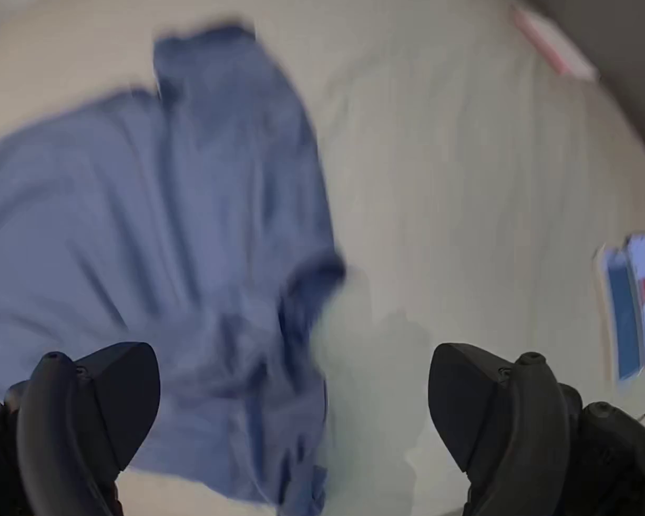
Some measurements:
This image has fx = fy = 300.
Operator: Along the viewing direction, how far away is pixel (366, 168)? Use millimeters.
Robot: 266 millimeters
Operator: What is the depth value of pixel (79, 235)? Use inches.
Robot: 9.0 inches
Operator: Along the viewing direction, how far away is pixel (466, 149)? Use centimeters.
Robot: 28.1 centimeters
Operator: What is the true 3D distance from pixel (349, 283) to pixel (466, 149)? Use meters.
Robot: 0.192 meters
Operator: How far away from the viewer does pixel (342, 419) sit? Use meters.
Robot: 0.208 meters
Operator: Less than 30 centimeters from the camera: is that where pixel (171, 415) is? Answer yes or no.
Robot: yes
